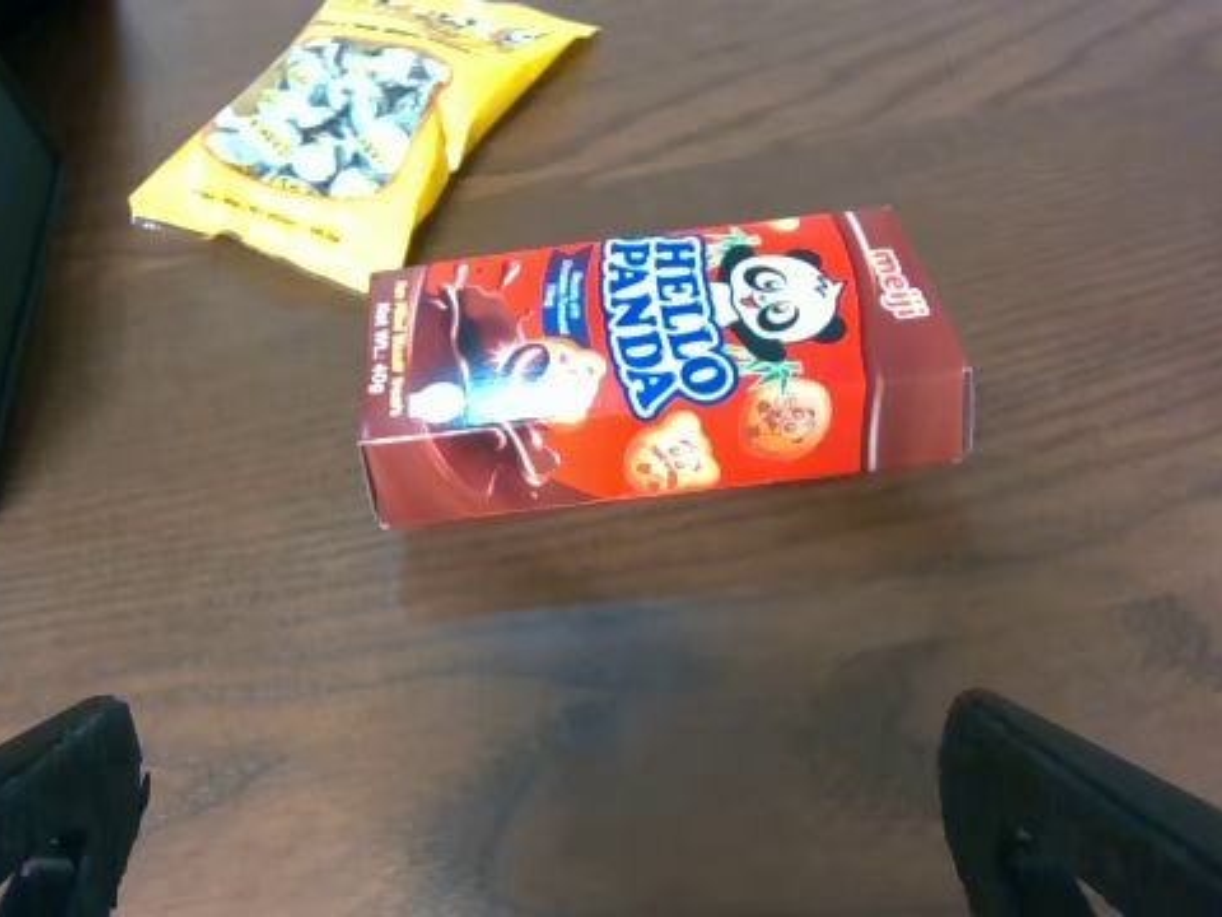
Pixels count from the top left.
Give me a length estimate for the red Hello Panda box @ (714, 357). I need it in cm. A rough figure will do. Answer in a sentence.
Measured end to end, the red Hello Panda box @ (714, 357) is approximately 14 cm.

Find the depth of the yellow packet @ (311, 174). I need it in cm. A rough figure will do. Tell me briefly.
The scene depth at the yellow packet @ (311, 174) is 28 cm.

